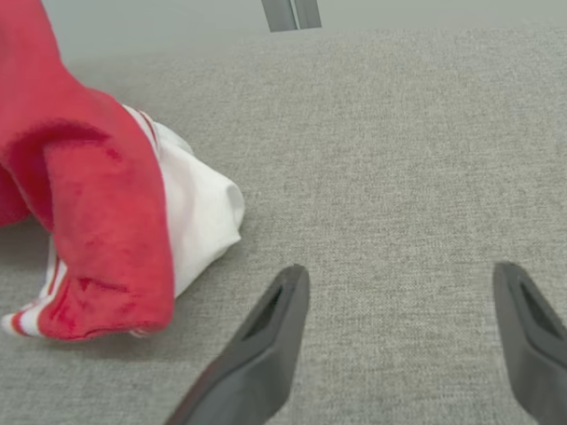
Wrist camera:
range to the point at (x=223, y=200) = 6.9 inches.
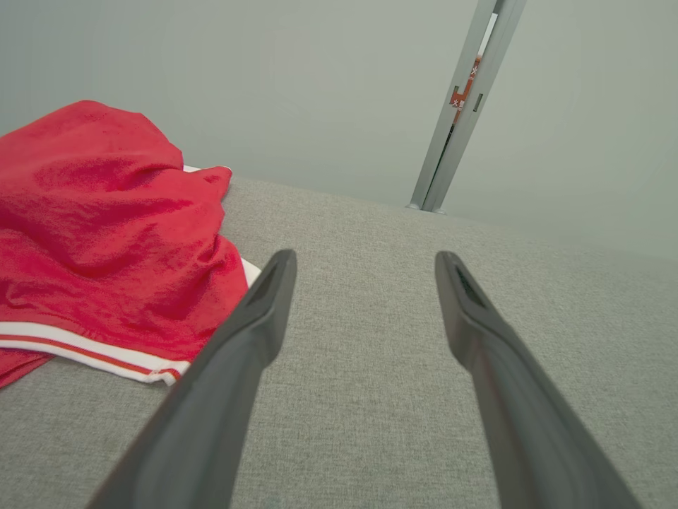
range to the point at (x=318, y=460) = 7.5 inches.
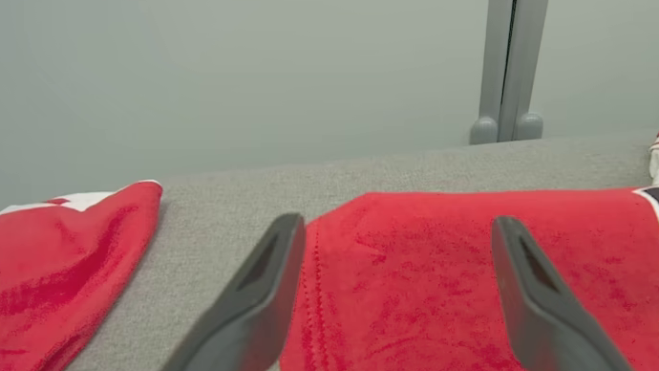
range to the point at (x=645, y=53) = 23.5 inches.
